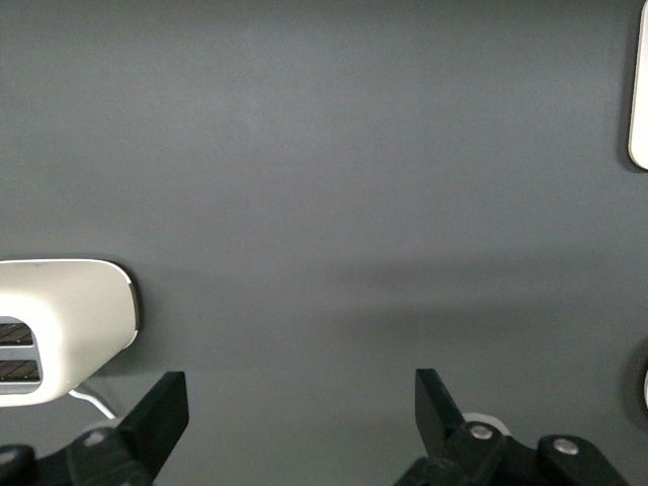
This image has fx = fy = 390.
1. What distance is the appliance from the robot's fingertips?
Around 370 mm to the appliance.
